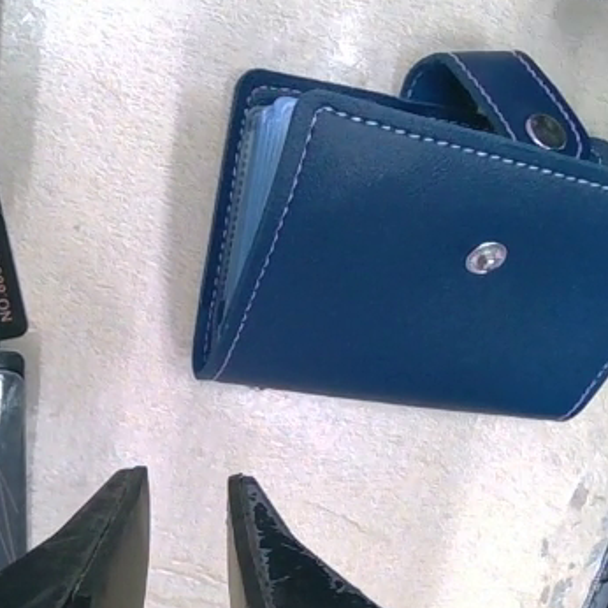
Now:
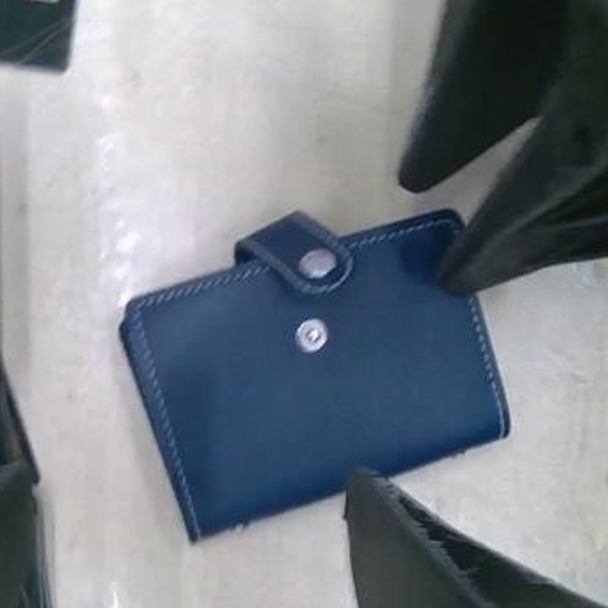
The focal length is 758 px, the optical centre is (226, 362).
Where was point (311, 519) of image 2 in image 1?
[342, 411]
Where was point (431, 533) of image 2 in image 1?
on the gripper
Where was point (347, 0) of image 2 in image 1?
out of view
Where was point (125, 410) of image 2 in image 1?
[148, 255]
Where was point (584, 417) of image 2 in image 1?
out of view
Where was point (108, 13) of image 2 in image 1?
out of view
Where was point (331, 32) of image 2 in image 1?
out of view
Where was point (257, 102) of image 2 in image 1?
out of view
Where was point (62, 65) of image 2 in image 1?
out of view
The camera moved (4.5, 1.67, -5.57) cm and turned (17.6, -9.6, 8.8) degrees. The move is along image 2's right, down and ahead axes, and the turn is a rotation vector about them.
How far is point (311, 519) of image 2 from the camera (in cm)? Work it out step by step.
In image 1: (342, 411)
Lens distortion: small
Corrected for the turn = (342, 411) rotated by (-17.6, 9.6, -8.8) degrees = (516, 633)
Disparity in x = 516 − 311 = 205 px
Pixels from centre = 516 − 226 = 290 px
Depth = (focal length × move right − pixels from centre × move ahead) / disparity = (758 × 4.5 − 290 × (-5.57)) / 205 = (3411 − (-1615.3)) / 205 = 5026.3 / 205 = 24.5 cm
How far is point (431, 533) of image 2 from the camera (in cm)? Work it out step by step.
In image 1: it moves with the camera, so can't triangulate
Depth ≈ 10.7 cm
